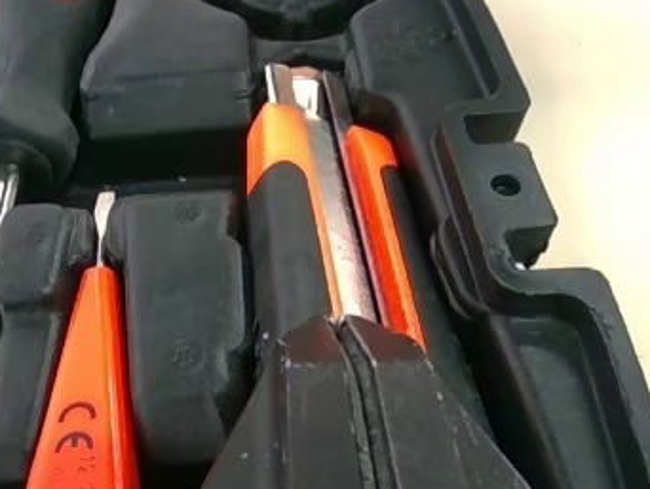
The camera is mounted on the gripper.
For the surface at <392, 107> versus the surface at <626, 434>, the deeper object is the surface at <392, 107>.
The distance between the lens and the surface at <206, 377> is 11.1 centimeters.
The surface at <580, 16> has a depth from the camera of 20.7 centimeters.
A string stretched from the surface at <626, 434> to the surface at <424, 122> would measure 6.9 centimeters.
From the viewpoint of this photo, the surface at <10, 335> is 11.8 centimeters away.
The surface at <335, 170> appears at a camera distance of 14.2 centimeters.
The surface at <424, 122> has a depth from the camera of 14.7 centimeters.
